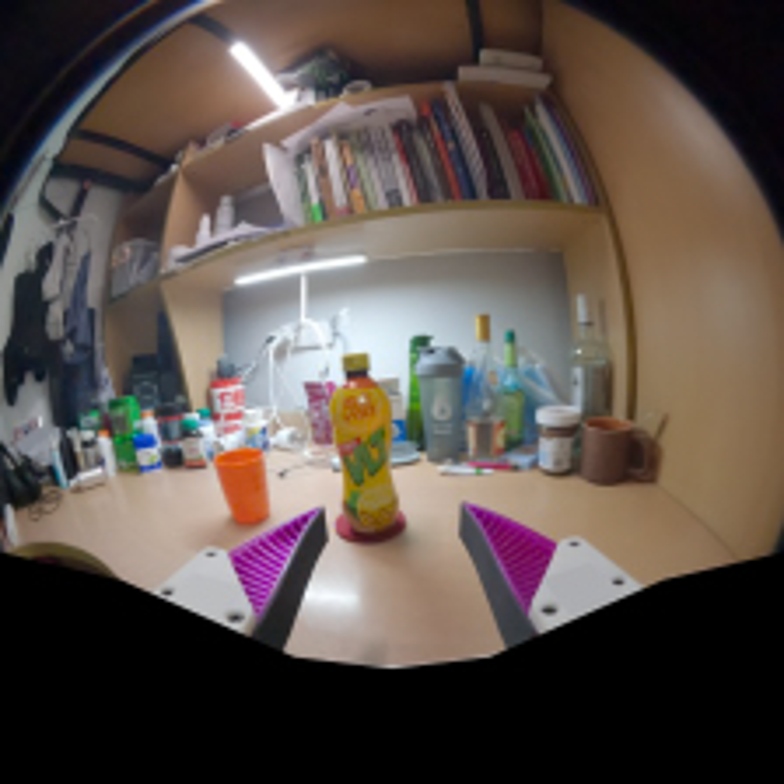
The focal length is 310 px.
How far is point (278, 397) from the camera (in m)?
0.90
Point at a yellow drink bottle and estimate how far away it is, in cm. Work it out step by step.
Location: (362, 411)
Endpoints: (336, 448), (388, 444)
Span in pixels = √((388 - 336)² + (448 - 444)²) = 52 px
Real span ≈ 5.4 cm
Depth = focal length × real span / span in pixels = 310 × 5.4 / 52 = 32.2 cm
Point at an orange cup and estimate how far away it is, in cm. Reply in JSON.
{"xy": [239, 470], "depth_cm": 34.8}
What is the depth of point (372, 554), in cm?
30.2
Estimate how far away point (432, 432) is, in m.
0.58
